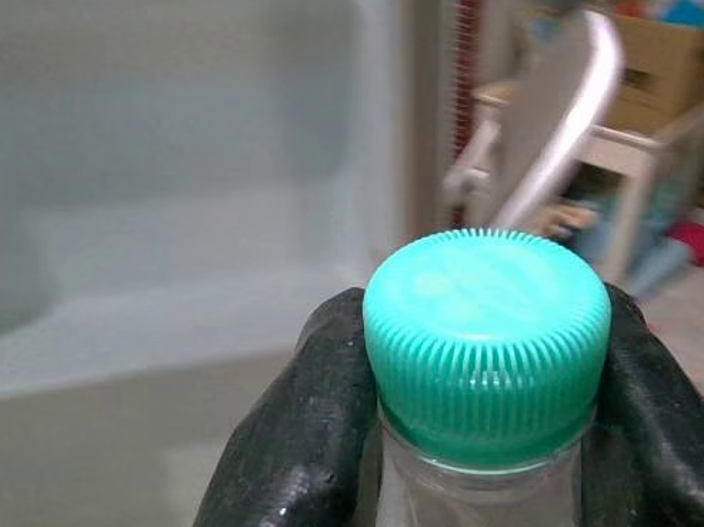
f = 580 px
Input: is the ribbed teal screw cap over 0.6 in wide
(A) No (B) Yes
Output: (B) Yes
